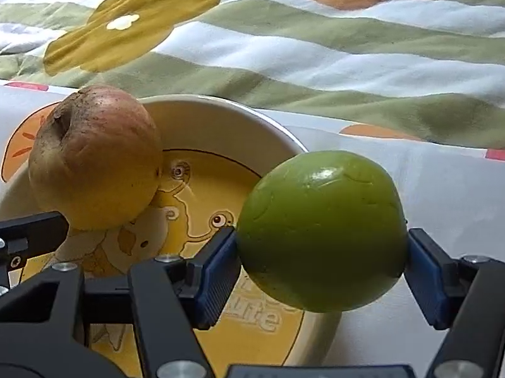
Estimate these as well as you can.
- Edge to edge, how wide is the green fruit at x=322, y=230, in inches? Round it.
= 2
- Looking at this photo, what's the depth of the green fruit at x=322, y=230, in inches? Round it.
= 5
